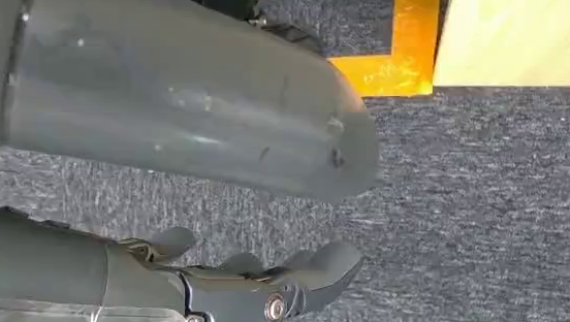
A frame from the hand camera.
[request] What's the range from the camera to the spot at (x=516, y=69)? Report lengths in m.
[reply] 0.555 m
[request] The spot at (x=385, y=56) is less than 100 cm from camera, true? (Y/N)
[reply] Y
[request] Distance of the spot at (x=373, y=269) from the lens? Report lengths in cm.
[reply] 66.4 cm
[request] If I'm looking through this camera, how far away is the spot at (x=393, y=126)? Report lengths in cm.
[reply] 66.7 cm
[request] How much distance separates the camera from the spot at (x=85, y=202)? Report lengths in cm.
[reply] 79.0 cm
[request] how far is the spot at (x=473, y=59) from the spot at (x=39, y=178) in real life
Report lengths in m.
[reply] 0.761 m
